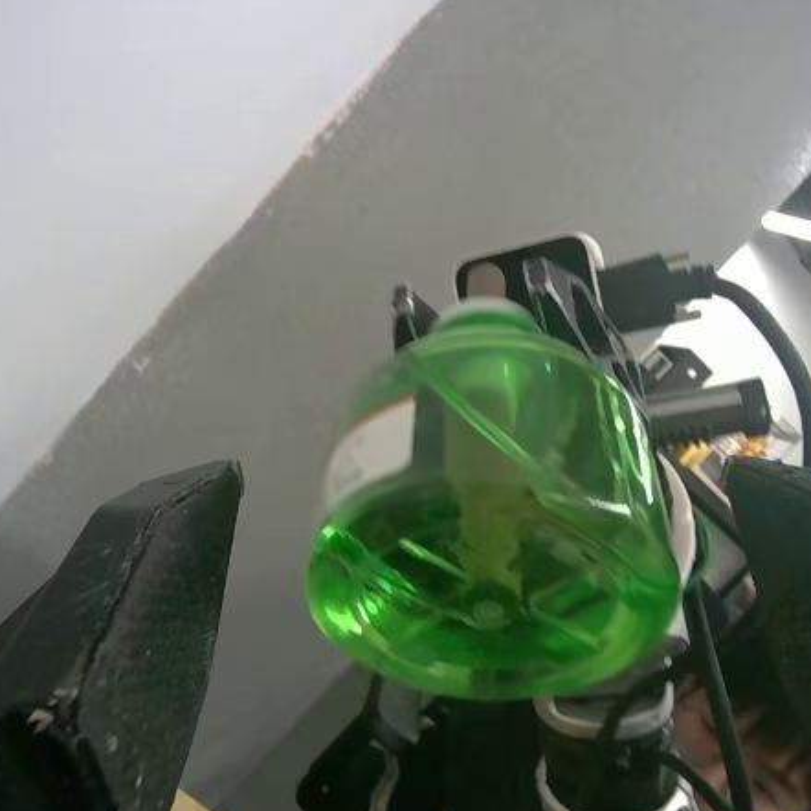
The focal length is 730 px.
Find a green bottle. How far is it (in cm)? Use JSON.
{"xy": [490, 564], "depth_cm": 10.7}
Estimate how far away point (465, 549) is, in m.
0.105
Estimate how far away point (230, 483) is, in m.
0.104
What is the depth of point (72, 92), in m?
0.350
